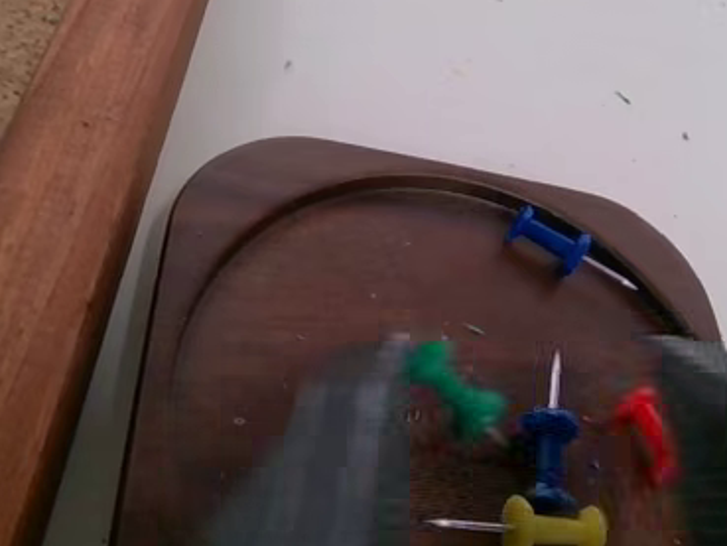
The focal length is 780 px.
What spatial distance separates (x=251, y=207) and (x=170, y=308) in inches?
0.93

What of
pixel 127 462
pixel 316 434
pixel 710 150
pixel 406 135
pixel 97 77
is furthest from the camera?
pixel 710 150

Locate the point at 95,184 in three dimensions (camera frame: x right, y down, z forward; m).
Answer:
(-0.039, -0.013, 0.114)

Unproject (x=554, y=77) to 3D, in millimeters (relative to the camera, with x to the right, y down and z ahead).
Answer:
(47, -48, 191)

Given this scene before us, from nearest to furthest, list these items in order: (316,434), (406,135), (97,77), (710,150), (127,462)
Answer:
(316,434)
(127,462)
(97,77)
(406,135)
(710,150)

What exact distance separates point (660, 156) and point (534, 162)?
3.8 cm

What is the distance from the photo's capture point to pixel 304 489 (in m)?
0.063

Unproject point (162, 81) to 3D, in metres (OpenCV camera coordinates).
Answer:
(-0.033, -0.032, 0.132)

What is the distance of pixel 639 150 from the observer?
0.606 feet

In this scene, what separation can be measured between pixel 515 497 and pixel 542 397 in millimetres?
18

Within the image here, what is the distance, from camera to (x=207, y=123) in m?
0.141

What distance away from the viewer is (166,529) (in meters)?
0.092

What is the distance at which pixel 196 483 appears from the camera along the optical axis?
0.323 ft

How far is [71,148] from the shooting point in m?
0.115

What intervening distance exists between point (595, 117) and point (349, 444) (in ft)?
0.473

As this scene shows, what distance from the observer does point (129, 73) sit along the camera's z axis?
128mm

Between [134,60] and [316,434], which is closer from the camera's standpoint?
[316,434]

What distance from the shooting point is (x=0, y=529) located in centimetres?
8.3

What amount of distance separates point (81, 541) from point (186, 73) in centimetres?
8.5

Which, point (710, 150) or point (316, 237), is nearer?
point (316, 237)

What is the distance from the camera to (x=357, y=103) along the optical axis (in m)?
0.161

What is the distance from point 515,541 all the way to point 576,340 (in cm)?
4.7

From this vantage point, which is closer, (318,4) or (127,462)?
(127,462)
